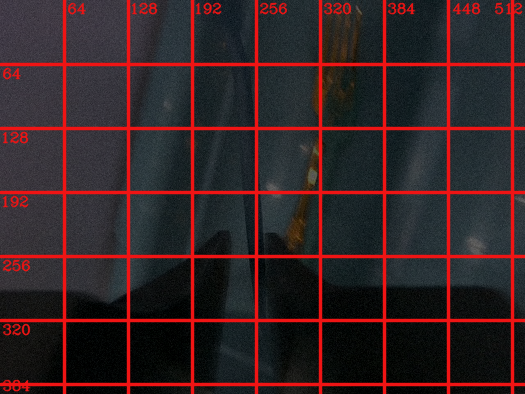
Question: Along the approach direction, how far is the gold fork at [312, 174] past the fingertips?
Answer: 0.057 m

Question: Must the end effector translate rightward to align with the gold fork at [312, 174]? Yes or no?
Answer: yes

